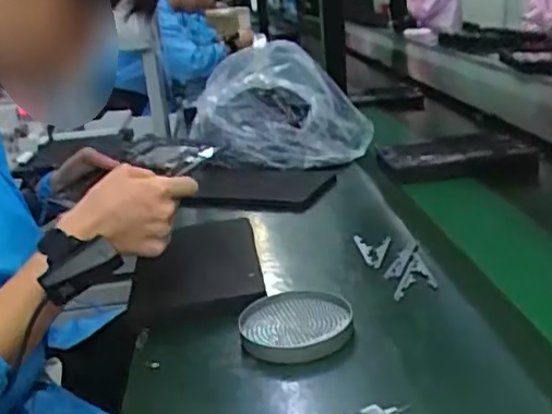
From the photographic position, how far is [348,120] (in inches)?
49.99

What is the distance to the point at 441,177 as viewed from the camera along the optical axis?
3.712ft

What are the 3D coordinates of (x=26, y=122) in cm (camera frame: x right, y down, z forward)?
(-53.1, -18.0, 141.4)

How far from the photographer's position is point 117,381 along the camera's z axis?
835 millimetres

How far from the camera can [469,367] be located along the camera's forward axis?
1.924 feet

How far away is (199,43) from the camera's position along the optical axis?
2586mm

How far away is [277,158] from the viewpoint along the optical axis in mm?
1209

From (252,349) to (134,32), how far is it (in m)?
0.858

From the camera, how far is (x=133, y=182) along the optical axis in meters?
0.652

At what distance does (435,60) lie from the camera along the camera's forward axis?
83.78 inches

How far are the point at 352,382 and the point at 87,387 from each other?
406mm

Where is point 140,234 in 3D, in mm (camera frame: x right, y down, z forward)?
(-136, 28, 661)

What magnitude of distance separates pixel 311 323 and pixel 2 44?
0.471m

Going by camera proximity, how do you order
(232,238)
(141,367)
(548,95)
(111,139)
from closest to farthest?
(141,367), (232,238), (111,139), (548,95)

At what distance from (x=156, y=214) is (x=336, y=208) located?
41.2 centimetres

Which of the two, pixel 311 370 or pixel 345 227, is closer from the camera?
pixel 311 370

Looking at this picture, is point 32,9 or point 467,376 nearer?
point 467,376

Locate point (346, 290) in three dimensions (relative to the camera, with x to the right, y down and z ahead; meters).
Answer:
(0.082, 0.097, 0.762)

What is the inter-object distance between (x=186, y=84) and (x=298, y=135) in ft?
3.708

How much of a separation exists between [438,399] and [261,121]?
0.761 m

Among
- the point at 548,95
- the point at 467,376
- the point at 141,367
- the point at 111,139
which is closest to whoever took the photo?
the point at 467,376

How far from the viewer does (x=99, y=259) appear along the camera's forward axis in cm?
59.2
